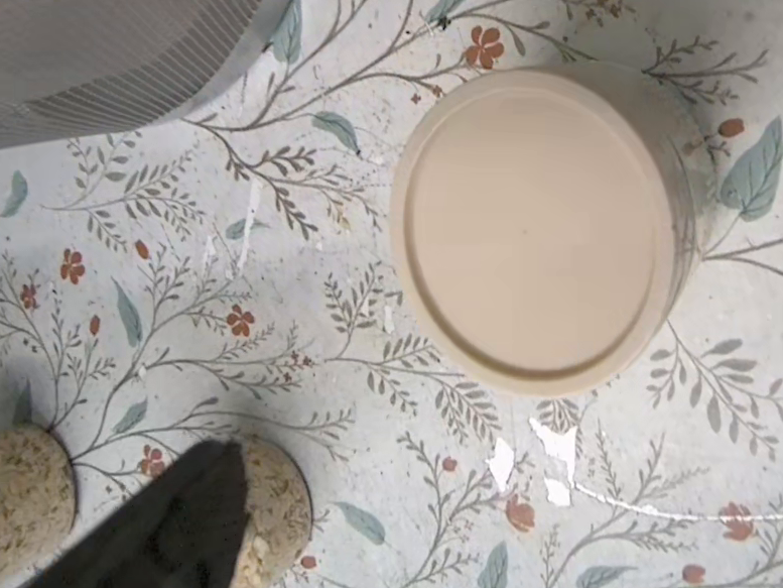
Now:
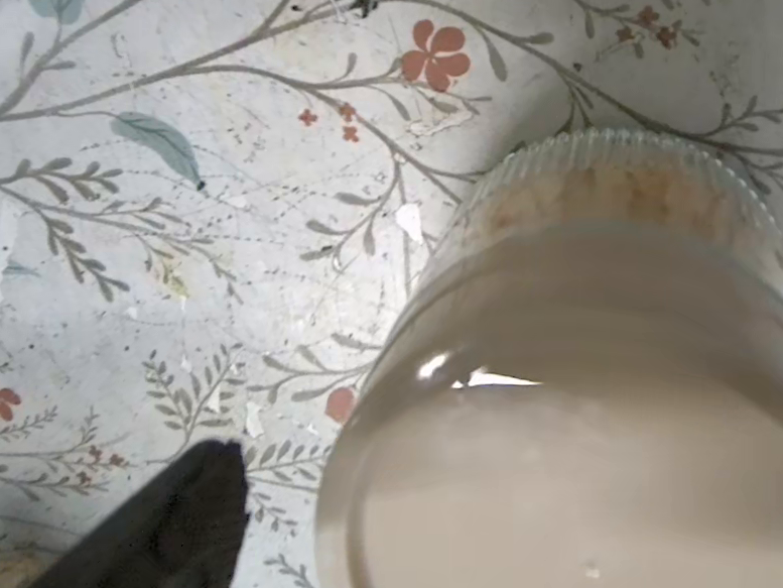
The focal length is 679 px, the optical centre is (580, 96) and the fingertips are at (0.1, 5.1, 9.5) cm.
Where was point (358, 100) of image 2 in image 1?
[443, 82]
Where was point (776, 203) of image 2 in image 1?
[701, 110]
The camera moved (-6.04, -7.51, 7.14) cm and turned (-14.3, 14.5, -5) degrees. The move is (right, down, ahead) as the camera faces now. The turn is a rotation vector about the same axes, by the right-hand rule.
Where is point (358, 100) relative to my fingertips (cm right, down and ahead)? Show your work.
In image 1: (443, 82)
Lens distortion: small
With the camera's turn undone = (443, 82) rotated by (14.3, -14.5, 5) degrees = (249, -124)
Parallax in y = -124 − 100 = -224 px
Pixels from centre = -124 − 96 = -220 px
Depth = (focal length × move down − pixels from centre × move ahead) ÷ parallax = (679 × (-7.51) − (-220) × 7.14) ÷ (-224) = (-5099.29 − (-1570.8)) ÷ (-224) = -3528.49 ÷ (-224) = 15.8 cm
Right of the camera = (x − centre x) × depth ÷ focal length = (358 − 580) × 15.8 ÷ 679 = -5.2 cm
Down from the camera = (y − centre y) × depth ÷ focal length = (100 − 96) × 15.8 ÷ 679 = 0.1 cm
From the fingertips = (right, down, depth) − fingertips = (-5.2, 0.1, 15.8) − (0.1, 5.1, 9.5) = (-5.3, -5.0, 6.3) cm
Between the fingers? no
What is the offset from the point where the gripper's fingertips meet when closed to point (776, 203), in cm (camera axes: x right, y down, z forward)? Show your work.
In image 1: (701, 110)
Lens distortion: small
With the camera's turn undone = (701, 110) rotated by (14.3, -14.5, 5) degrees = (534, -59)
Parallax in y = -59 − 203 = -262 px
Pixels from centre = -59 − 96 = -155 px
Depth = (focal length × move down − pixels from centre × move ahead) ÷ parallax = (679 × (-7.51) − (-155) × 7.14) ÷ (-262) = (-5099.29 − (-1106.7)) ÷ (-262) = -3992.59 ÷ (-262) = 15.2 cm
Right of the camera ≈ 4.4 cm
Down from the camera ≈ 2.2 cm
From the fingertips = (right, down, depth) − fingertips = (4.4, 2.2, 15.2) − (0.1, 5.1, 9.5) = (4.3, -2.9, 5.7) cm
Between the fingers? no
